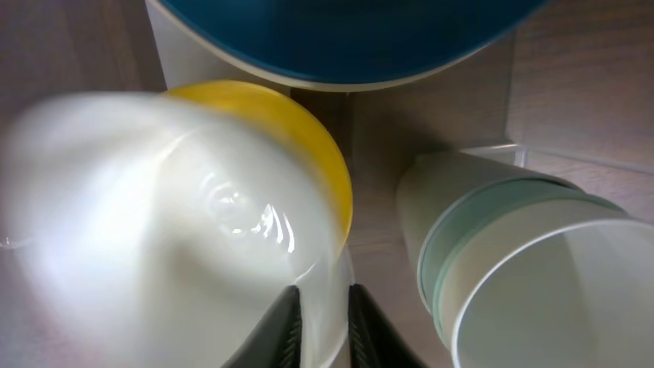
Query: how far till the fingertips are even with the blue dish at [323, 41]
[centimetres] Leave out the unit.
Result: 10.0
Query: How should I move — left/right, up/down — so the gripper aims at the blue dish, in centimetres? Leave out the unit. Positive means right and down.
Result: (-0.2, -6.4)
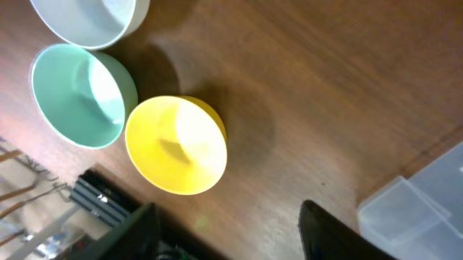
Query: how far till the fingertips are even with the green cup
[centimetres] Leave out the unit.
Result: 22.6
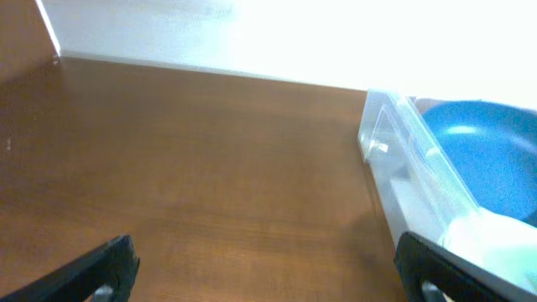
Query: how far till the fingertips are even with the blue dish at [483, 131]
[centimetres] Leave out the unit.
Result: 28.9
